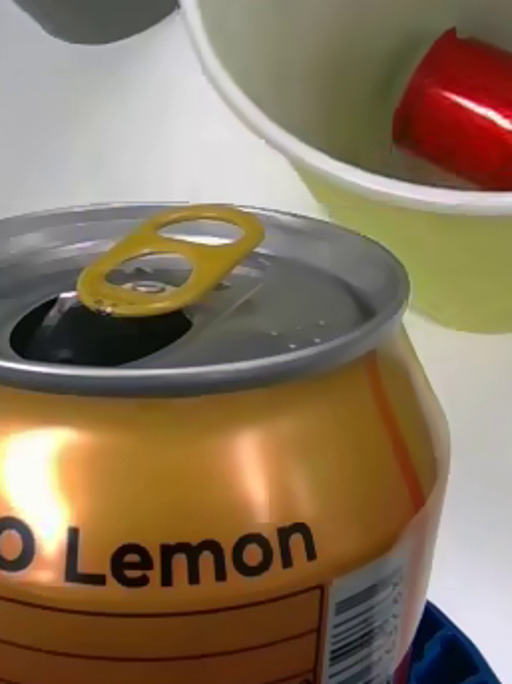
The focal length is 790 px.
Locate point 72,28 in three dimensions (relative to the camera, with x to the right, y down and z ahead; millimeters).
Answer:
(-127, -218, 531)

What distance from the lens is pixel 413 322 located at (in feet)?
1.470

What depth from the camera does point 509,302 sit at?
0.341 m

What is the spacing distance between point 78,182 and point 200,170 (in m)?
0.090

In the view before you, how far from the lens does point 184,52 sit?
53.5 cm

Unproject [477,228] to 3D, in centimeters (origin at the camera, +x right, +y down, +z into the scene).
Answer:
(6.3, -3.3, 23.4)

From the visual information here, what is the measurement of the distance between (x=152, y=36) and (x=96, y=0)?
5.9cm

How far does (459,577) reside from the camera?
1.336ft

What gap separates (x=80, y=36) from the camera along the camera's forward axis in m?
0.538

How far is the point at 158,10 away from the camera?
52.6cm

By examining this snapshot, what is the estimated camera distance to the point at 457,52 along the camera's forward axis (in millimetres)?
407

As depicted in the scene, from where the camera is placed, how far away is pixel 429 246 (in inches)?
10.38

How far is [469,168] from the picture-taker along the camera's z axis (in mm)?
418

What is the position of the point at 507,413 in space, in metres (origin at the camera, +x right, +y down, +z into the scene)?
(0.128, 0.037, 0.422)
